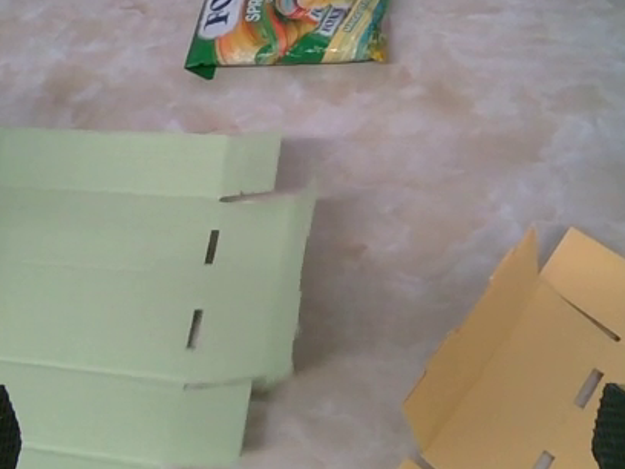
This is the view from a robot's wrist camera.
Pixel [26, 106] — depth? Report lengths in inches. 17.2
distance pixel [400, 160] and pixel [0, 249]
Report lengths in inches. 9.8
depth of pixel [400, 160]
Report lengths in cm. 36.6
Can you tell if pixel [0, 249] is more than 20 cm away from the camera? yes
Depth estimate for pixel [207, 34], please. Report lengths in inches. 16.8
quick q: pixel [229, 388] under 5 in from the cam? no
